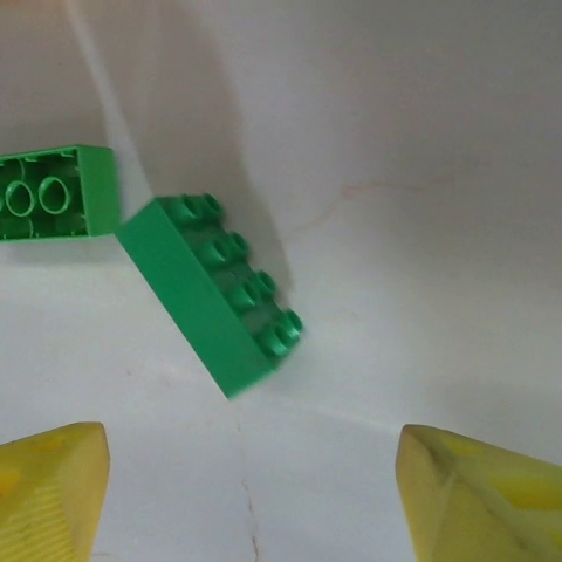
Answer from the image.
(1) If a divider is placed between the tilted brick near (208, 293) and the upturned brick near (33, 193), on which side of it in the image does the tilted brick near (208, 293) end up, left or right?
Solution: right
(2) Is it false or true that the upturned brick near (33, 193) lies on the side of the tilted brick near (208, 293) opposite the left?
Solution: false
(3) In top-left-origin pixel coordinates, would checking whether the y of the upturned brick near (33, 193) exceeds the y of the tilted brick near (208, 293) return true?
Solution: no
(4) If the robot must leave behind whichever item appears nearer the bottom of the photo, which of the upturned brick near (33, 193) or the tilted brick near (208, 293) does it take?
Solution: the upturned brick
